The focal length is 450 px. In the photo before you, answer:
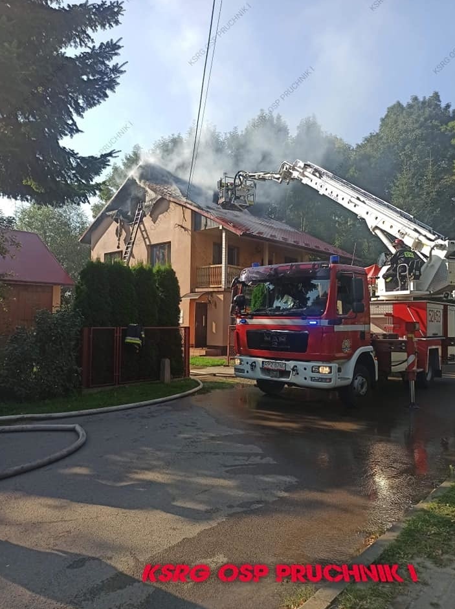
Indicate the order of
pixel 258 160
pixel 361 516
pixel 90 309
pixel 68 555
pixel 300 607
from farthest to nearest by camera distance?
pixel 258 160 > pixel 90 309 > pixel 361 516 > pixel 68 555 > pixel 300 607

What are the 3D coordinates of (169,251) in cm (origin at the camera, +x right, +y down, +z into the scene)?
(-298, -273, 2310)

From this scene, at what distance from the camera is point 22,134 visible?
988cm

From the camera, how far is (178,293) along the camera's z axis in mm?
12974

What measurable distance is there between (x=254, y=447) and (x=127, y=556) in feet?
10.6

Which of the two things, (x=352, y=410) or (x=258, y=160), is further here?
(x=258, y=160)

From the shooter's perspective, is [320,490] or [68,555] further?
[320,490]

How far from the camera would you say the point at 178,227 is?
2226cm

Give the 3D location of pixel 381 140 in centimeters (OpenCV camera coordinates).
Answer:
(1473, -1570, 4325)

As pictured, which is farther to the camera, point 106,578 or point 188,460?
point 188,460

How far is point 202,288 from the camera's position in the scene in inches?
841

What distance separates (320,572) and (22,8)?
38.3 feet

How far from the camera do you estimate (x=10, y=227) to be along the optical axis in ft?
35.1

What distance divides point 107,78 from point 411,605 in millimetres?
12173

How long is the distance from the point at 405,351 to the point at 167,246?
51.4 ft

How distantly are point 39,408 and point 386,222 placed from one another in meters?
10.3

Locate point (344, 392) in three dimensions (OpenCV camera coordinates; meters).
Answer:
(2.30, 1.73, 8.92)

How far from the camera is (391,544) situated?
11.2 ft

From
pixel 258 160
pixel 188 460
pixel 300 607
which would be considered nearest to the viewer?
pixel 300 607

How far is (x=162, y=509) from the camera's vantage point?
169 inches

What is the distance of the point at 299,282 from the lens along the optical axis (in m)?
8.85

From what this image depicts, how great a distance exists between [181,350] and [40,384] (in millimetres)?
4401

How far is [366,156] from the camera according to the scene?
4147 centimetres
